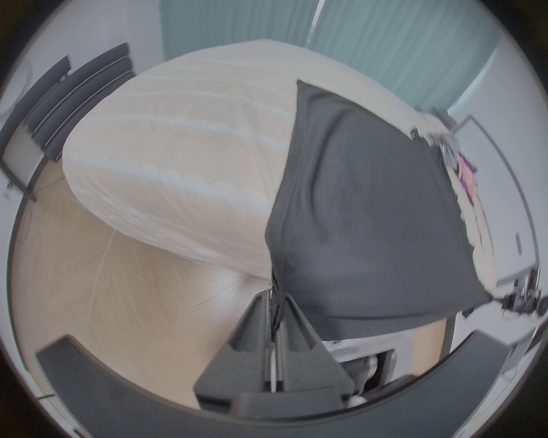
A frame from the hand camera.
[request] From the camera's point of view, is the spot at (197, 285) or the spot at (185, 176) farther away?
[reply] The spot at (197, 285).
[request] From the camera's point of view, is the spot at (190, 241) or the spot at (261, 201) farther away?
[reply] The spot at (190, 241).
[request] From the camera's point of view, is the spot at (187, 249) or the spot at (282, 180) farther away?
[reply] The spot at (187, 249).
